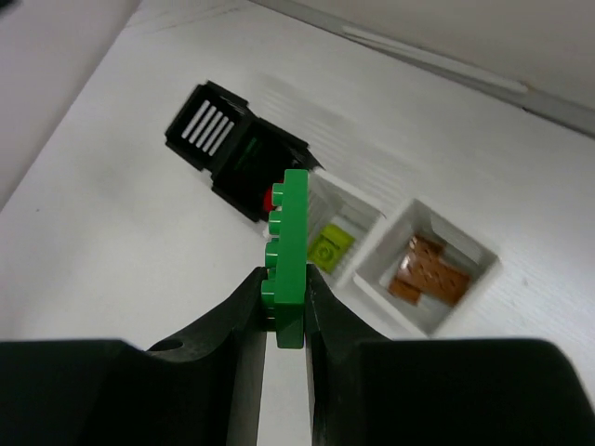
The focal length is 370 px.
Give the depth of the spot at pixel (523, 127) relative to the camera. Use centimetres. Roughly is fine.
36
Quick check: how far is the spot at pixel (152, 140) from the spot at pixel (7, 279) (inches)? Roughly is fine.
14
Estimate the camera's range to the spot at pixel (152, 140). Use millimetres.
562
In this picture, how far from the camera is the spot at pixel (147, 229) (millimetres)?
524
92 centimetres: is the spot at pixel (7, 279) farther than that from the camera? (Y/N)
N
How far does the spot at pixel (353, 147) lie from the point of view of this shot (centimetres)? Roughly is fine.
43
